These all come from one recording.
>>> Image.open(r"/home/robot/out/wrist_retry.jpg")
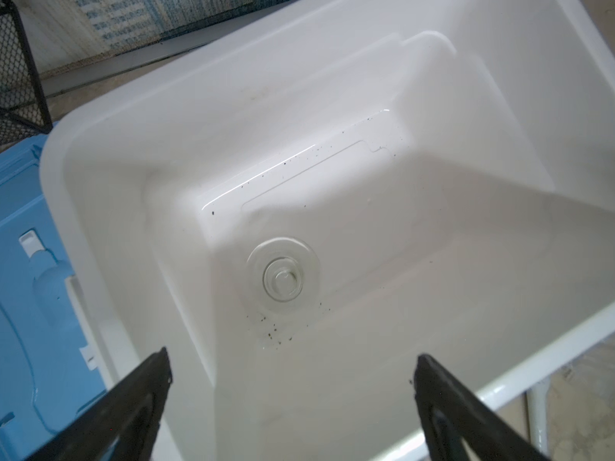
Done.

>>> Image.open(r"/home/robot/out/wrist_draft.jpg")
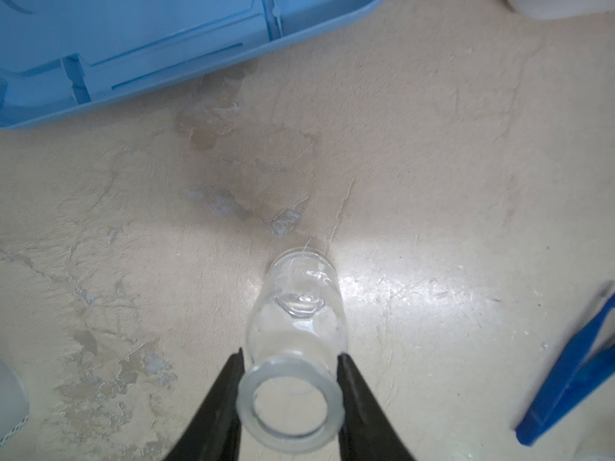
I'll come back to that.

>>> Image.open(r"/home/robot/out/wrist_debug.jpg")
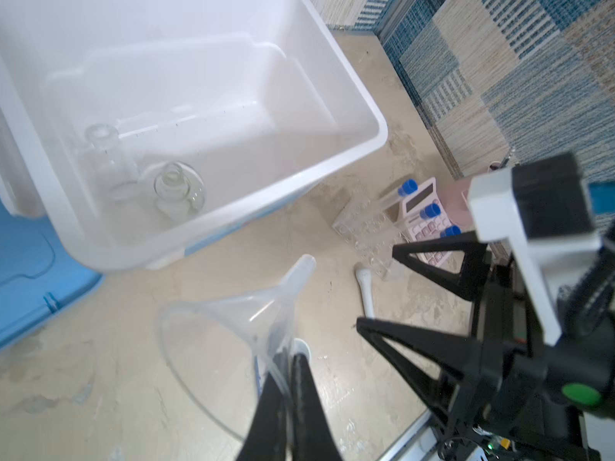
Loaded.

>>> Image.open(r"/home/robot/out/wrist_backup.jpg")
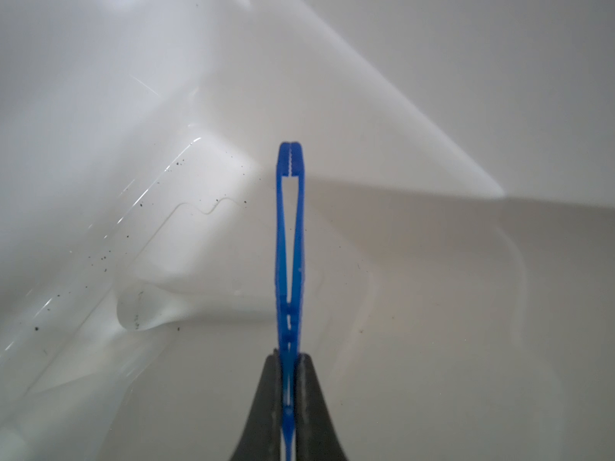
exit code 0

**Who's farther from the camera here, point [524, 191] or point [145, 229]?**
point [145, 229]

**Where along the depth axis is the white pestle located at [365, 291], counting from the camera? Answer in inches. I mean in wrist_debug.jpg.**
16.7

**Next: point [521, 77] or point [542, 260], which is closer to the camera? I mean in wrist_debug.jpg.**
point [542, 260]

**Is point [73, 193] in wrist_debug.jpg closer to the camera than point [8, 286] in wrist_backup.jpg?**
No

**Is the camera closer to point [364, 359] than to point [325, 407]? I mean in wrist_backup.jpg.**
No

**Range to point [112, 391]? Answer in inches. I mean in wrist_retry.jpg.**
2.8

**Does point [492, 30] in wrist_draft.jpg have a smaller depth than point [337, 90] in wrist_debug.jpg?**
Yes

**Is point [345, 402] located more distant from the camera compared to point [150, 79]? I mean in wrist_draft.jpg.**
No

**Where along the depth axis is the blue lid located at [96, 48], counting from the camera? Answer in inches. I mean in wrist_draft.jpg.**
4.7

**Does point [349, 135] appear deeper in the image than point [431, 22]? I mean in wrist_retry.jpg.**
Yes

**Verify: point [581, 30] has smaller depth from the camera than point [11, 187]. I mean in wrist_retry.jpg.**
Yes

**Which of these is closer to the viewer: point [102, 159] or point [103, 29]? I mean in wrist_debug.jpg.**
point [103, 29]

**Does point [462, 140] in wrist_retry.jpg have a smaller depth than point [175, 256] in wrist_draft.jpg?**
No

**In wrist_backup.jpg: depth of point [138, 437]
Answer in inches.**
5.9

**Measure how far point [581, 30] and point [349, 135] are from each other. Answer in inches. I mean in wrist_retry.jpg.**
7.7

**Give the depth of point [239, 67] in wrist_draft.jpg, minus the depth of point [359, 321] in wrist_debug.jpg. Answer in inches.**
-2.8

